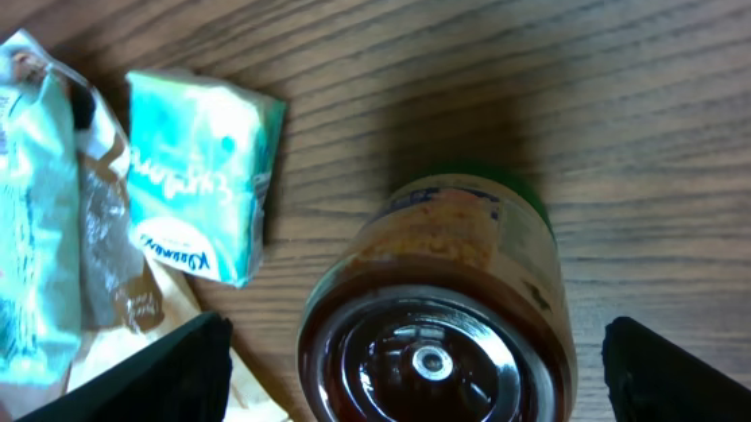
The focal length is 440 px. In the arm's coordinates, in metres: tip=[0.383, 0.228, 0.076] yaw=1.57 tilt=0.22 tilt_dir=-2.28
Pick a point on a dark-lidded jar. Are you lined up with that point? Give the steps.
Dark-lidded jar: pixel (436, 335)
Spot straight below the gripper: (426, 338)
Offset right in the image ≈ 0.003 m
Offset up in the image ≈ 0.002 m
Image right, in the arm's axes = (cos(yaw), sin(yaw)) = (cos(1.57), sin(1.57)) = (0.001, 1.000)
Image up, in the arm's axes = (-sin(yaw), cos(yaw)) = (-1.000, 0.001)
Move = offset right · image right + offset up · image up = 0.003 · (0.001, 1.000) + 0.002 · (-1.000, 0.001) = (-0.002, 0.003) m
Goal = tip + move = (0.383, 0.228) + (-0.002, 0.003) = (0.381, 0.231) m
Distance to move = √((-0.002)² + 0.003²) = 0.004 m
Lined up (within 0.02 m)? 0.004 < 0.02, so yes
